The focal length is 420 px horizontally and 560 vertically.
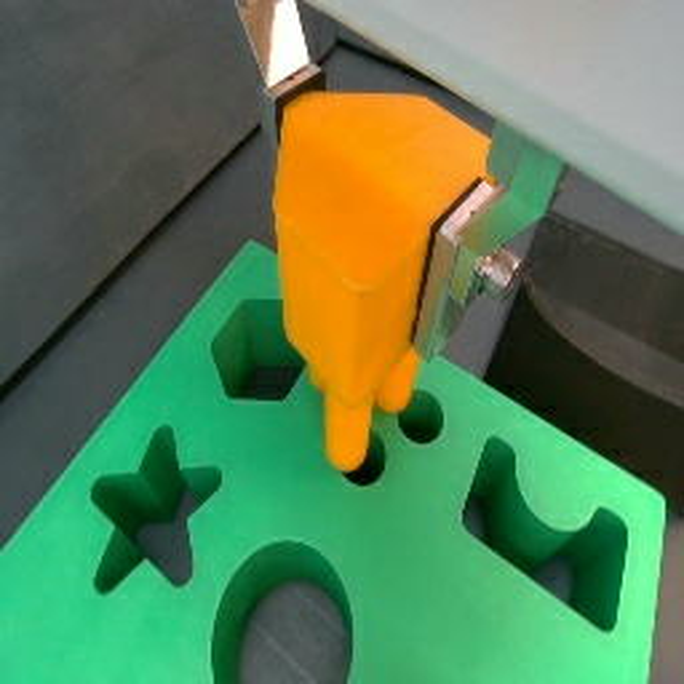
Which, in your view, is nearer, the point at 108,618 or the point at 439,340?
the point at 439,340

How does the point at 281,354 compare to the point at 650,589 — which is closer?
the point at 650,589

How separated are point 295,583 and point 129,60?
298 mm

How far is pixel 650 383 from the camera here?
0.639ft

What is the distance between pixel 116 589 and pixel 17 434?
139 millimetres

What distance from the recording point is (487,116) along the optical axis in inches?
15.45

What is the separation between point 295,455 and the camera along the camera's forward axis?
0.611ft

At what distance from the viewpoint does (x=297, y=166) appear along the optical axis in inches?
4.78

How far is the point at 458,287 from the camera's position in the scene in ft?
0.366

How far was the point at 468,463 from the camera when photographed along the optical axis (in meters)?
0.185

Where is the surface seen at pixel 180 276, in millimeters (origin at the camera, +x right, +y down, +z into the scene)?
(-111, -37, 302)

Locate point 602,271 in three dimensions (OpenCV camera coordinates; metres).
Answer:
(0.175, -0.036, 0.270)

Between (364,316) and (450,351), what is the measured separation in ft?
0.585

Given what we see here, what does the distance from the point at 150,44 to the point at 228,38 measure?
73 millimetres

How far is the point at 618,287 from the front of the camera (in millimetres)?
268

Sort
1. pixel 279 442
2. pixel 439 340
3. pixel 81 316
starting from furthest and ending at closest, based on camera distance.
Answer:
pixel 81 316, pixel 279 442, pixel 439 340

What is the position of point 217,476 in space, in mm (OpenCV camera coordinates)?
(-52, 45, 188)

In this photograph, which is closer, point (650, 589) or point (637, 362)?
point (650, 589)

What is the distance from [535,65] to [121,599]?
0.182 metres

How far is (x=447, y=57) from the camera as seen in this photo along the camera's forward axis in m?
0.072

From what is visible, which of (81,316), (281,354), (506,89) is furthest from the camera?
(81,316)

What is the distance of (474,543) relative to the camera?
16.9 cm

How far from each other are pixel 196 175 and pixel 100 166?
7.4 centimetres
